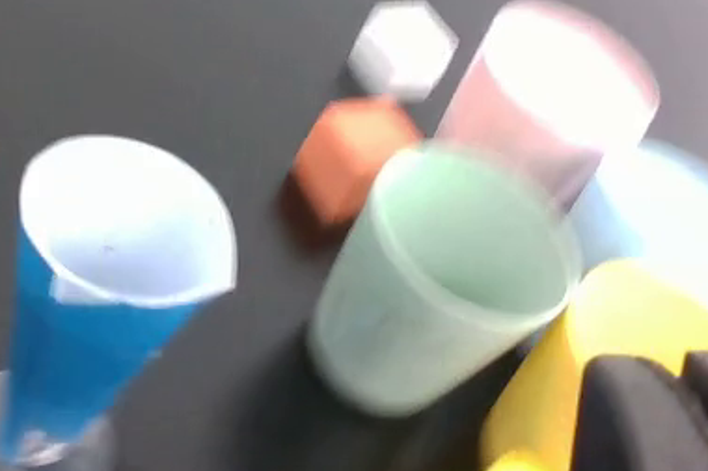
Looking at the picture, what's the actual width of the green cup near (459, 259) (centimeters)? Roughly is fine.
7 centimeters.
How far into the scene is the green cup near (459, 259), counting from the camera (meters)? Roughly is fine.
0.44 meters.
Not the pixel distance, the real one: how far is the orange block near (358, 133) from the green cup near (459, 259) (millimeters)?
73 millimeters.
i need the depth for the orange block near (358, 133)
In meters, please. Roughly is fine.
0.48 meters.
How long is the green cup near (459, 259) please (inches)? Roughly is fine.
4 inches.
